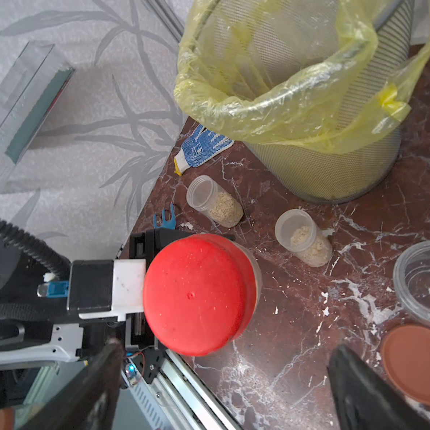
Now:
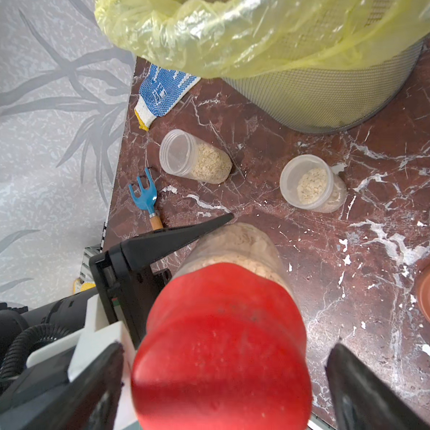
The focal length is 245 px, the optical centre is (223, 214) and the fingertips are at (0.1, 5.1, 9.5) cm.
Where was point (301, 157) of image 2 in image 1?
[295, 211]
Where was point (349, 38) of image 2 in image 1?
[325, 134]
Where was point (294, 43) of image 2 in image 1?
[290, 130]
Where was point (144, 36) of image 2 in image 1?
[201, 109]
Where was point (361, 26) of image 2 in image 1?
[333, 129]
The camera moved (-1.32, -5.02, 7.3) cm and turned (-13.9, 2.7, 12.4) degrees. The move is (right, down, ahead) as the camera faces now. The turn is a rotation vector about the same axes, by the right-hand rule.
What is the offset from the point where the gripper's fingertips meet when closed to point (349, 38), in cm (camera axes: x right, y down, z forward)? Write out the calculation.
In image 1: (325, 134)
Lens distortion: small
Without the rotation = (325, 134) rotated by (13.9, -2.7, -12.4) degrees = (296, 41)
Shift in x = 296 - 349 = -53 px
Pixels from centre = 296 - 223 = 73 px
Depth = (focal length * move right - pixels from centre * move ahead) / shift = (245 * (-1.32) - 73 * 7.3) / (-53) = (-323.4 - 532.9) / (-53) = -856.3 / (-53) = 16.2 cm
Right of the camera: about 8.4 cm
Down from the camera: about -10.9 cm
From the fingertips = (right, down, depth) - fingertips = (8.4, -10.9, 16.2) - (0.1, 5.1, 9.5) = (8.3, -16.0, 6.7) cm
Between the fingers? no
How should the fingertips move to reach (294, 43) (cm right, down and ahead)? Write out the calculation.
In image 1: (290, 130)
Lens distortion: small
Without the rotation = (290, 130) rotated by (13.9, -2.7, -12.4) degrees = (257, 44)
Shift in x = 257 - 294 = -37 px
Pixels from centre = 257 - 223 = 34 px
Depth = (focal length * move right - pixels from centre * move ahead) / shift = (245 * (-1.32) - 34 * 7.3) / (-37) = (-323.4 - 248.2) / (-37) = -571.6 / (-37) = 15.4 cm
Right of the camera: about 4.5 cm
Down from the camera: about -10.0 cm
From the fingertips = (right, down, depth) - fingertips = (4.5, -10.0, 15.4) - (0.1, 5.1, 9.5) = (4.4, -15.1, 5.9) cm
Between the fingers? no
